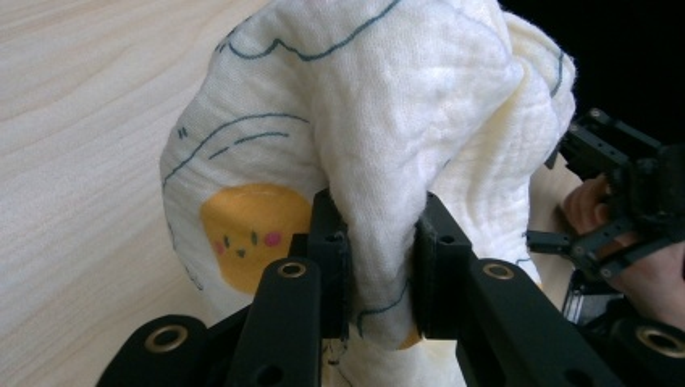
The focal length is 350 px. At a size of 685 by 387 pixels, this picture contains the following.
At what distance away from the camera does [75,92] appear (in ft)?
0.588

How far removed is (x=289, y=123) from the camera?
91 millimetres

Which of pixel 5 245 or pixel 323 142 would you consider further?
pixel 5 245

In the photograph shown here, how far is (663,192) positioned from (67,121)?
374mm

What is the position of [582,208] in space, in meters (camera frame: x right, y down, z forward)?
(0.212, 0.013, 0.307)

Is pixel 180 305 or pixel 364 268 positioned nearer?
pixel 364 268

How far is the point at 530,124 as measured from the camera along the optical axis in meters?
0.101

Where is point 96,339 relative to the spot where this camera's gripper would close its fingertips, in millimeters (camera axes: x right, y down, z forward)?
(-120, 58, 42)

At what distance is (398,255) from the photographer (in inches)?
3.24

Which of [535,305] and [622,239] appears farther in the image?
[622,239]

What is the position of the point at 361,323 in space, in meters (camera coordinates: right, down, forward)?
(0.005, 0.032, 0.086)

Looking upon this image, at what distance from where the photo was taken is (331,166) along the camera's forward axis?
0.087 metres

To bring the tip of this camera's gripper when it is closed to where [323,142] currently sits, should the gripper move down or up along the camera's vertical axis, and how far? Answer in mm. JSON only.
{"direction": "up", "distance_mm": 20}

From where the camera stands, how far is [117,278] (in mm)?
166

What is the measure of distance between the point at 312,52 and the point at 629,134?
0.293m

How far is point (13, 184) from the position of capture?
6.18 inches

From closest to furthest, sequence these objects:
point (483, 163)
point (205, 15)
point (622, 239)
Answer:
point (483, 163), point (205, 15), point (622, 239)

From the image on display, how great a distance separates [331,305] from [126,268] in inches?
5.39

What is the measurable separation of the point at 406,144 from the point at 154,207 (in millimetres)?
152

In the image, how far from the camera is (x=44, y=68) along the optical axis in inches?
6.91

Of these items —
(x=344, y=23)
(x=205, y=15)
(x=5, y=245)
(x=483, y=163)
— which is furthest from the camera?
(x=205, y=15)

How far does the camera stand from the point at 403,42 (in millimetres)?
78

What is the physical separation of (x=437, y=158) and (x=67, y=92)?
191 mm

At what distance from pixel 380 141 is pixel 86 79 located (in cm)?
18.3

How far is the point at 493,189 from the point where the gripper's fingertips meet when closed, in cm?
4.1

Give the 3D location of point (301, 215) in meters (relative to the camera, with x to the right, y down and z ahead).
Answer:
(-0.012, 0.006, 0.098)

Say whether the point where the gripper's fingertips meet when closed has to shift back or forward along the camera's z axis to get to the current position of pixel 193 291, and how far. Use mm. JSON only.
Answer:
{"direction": "forward", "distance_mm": 67}
